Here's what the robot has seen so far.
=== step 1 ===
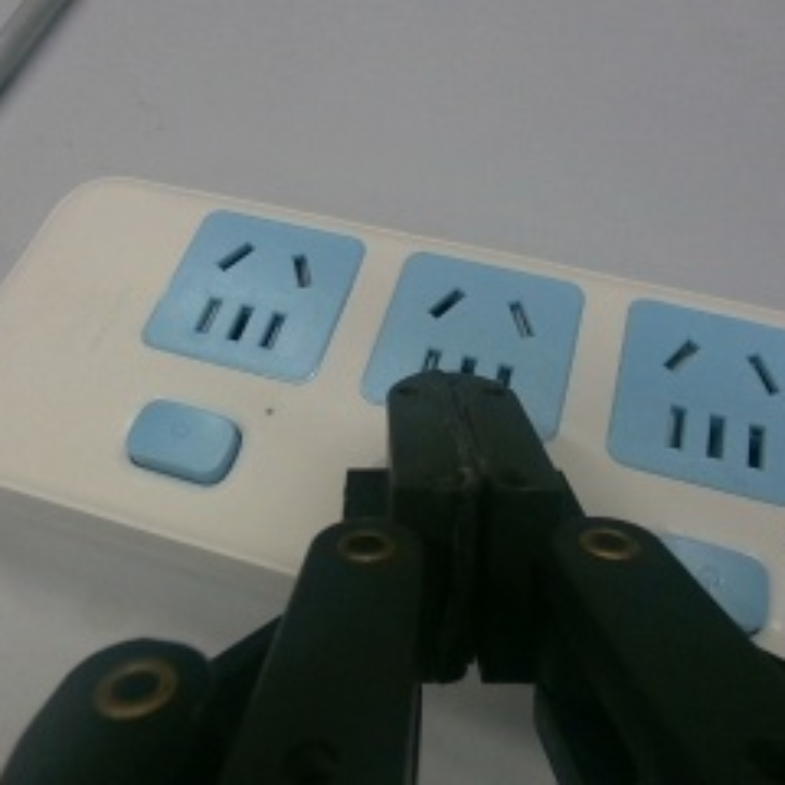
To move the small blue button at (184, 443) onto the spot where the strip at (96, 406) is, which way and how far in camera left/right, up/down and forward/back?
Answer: Left: 0.7 inches, up: 0.2 inches and forward: 0.2 inches.
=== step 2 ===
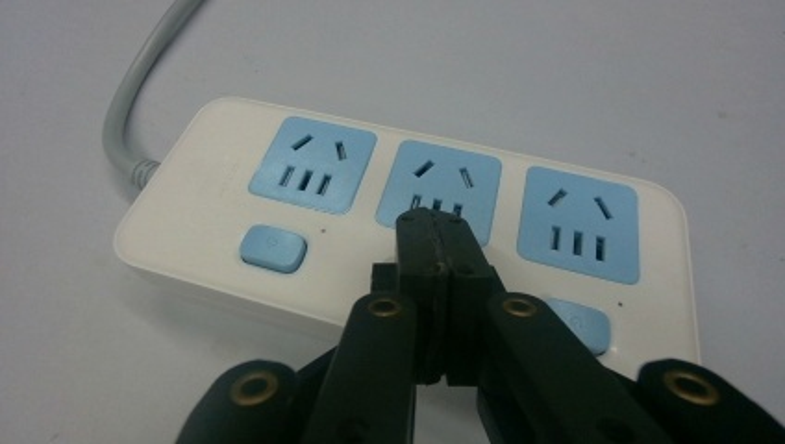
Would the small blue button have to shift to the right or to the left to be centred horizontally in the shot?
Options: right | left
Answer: right
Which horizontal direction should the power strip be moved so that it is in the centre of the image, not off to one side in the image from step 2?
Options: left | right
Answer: right
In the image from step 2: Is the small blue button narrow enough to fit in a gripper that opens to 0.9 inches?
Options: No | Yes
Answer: Yes
